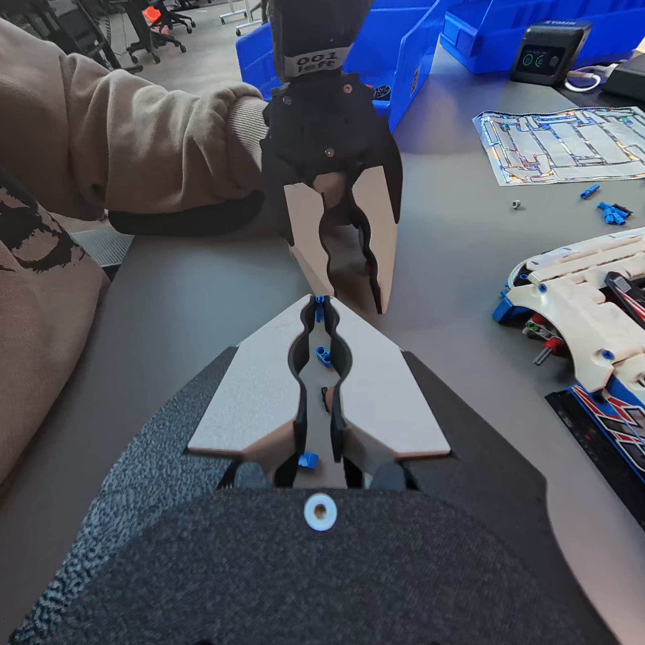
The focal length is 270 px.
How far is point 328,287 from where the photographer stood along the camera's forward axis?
19.1 centimetres

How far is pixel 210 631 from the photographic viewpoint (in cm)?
3.7

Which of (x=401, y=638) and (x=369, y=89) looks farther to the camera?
(x=369, y=89)

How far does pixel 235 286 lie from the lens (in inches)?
10.01

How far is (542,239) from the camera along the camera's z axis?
0.245 metres

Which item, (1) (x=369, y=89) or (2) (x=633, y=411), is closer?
(2) (x=633, y=411)

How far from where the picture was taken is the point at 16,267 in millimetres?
196

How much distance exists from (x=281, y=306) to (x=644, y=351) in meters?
0.223

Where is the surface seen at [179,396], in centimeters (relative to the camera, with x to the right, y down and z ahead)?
(-4.1, 2.1, 7.7)

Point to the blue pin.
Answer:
(319,308)

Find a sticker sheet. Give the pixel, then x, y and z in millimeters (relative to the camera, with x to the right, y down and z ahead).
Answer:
(565,146), at (287, -207, 319)

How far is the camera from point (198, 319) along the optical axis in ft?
0.779

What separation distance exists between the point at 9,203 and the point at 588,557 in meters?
0.437

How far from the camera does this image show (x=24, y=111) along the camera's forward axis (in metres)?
0.234

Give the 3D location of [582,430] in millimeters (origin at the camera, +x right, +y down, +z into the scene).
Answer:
(150, 62, 156)

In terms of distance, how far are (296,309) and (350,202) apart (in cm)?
11.5

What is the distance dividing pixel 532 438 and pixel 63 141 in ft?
1.504

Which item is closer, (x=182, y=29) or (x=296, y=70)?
(x=296, y=70)

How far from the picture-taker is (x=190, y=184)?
0.275 meters
